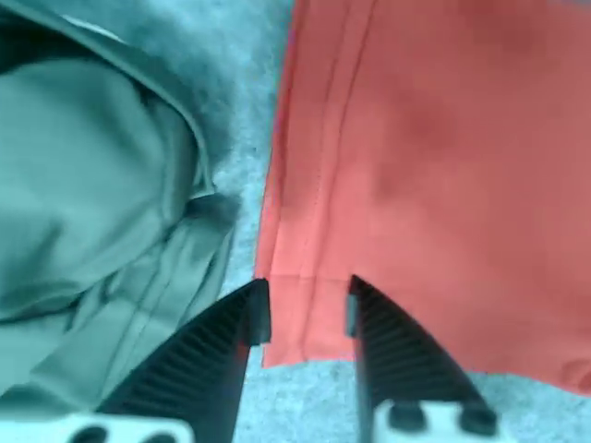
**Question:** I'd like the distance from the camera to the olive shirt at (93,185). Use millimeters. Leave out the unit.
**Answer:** 109

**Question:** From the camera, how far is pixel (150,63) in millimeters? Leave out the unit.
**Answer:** 119

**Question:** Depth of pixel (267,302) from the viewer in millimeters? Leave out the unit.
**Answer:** 125

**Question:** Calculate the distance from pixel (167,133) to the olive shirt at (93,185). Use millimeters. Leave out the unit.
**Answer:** 23

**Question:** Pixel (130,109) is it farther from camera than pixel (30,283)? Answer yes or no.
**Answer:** no

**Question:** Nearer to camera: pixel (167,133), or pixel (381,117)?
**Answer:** pixel (167,133)

